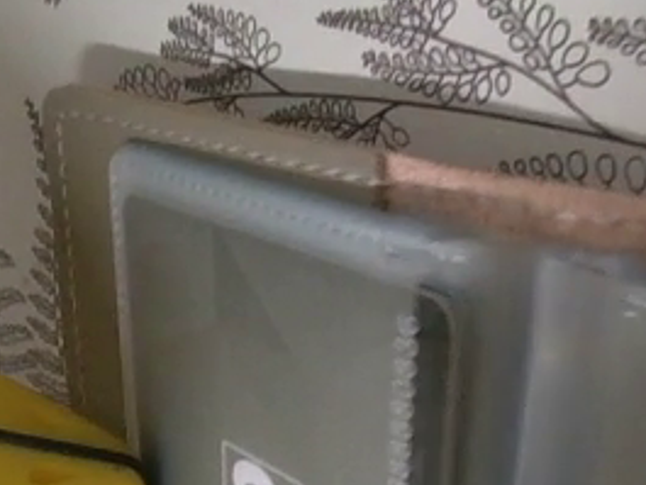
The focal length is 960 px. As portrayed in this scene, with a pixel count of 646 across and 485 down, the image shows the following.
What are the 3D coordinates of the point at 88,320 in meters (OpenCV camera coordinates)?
(-0.035, 0.012, 0.148)

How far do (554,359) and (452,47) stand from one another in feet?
0.12

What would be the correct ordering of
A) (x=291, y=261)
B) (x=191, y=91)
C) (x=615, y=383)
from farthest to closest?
(x=191, y=91), (x=291, y=261), (x=615, y=383)

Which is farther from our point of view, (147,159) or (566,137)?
(147,159)

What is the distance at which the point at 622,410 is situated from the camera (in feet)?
0.28

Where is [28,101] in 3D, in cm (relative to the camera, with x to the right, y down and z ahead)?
(-4.4, -2.1, 15.1)

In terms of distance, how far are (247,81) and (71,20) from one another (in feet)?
0.11

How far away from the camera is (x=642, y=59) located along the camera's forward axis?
89 mm

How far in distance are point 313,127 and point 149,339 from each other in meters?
0.04

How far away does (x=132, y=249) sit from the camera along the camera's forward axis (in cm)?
12.8

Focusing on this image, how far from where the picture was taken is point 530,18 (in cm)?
9.6

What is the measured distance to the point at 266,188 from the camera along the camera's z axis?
0.360ft

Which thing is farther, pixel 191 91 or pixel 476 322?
pixel 191 91

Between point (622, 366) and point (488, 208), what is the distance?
2.1cm

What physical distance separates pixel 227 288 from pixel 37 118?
5.3cm

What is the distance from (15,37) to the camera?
15.1 centimetres

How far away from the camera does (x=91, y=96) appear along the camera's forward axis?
0.14 metres

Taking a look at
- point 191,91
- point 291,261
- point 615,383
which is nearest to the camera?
point 615,383

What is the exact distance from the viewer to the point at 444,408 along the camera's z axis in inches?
3.78

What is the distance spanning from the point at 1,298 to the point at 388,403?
90mm

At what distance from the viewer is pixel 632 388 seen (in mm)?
85

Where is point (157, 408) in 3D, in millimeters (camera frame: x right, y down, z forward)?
(-22, 22, 130)
